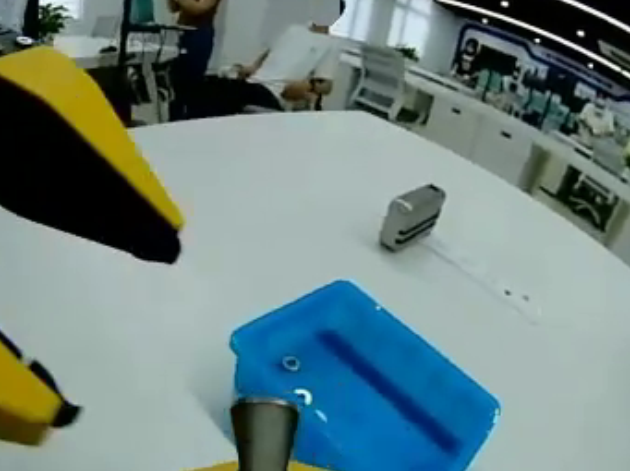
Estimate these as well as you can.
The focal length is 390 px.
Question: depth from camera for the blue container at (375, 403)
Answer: 27.9 cm.

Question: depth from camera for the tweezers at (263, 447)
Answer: 7.9 cm.

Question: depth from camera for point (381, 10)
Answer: 495.9 cm.

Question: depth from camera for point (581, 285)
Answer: 56.7 cm.

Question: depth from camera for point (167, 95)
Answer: 202.0 cm.

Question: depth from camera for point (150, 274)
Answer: 34.6 cm.

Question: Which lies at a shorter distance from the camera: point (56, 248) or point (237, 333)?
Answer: Point (237, 333).

